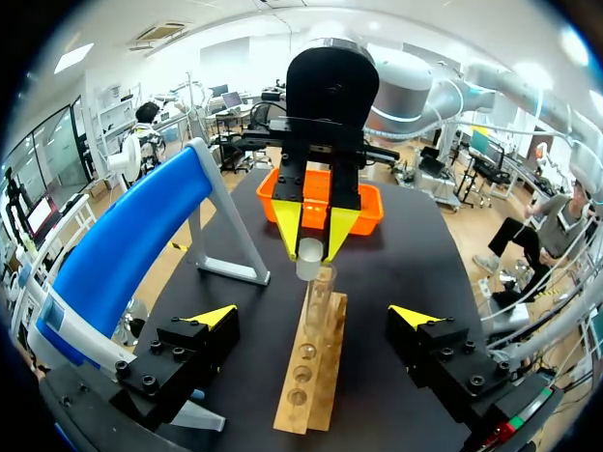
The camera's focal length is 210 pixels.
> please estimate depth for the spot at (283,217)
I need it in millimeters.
166 mm
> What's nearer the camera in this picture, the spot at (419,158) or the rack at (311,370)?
the rack at (311,370)
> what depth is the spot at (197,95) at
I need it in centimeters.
229.5 cm
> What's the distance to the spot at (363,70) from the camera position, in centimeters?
11.8 cm
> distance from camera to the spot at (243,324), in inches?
12.5 in
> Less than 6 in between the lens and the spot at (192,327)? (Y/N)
Y
